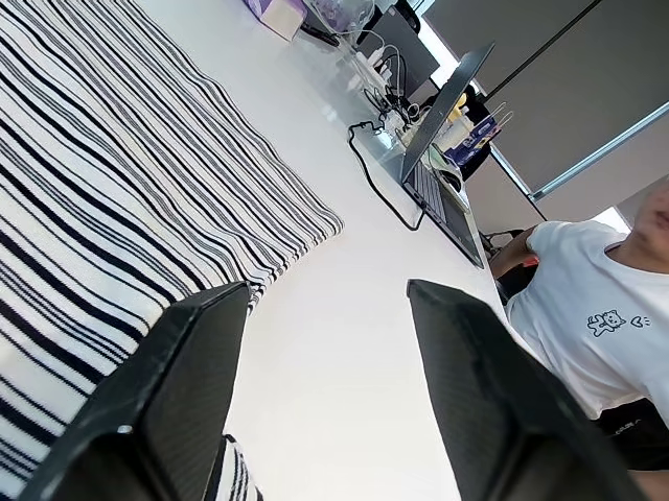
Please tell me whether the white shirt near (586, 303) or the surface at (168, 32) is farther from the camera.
The white shirt near (586, 303).
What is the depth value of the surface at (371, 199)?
41.3 cm.
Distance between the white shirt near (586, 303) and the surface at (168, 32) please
86.8 cm.
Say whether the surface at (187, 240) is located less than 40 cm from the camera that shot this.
Yes.
